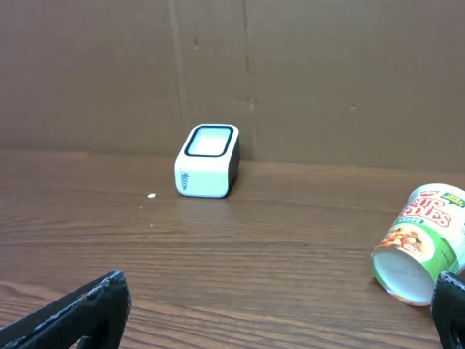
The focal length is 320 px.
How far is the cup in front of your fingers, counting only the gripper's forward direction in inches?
7
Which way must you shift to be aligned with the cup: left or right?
right
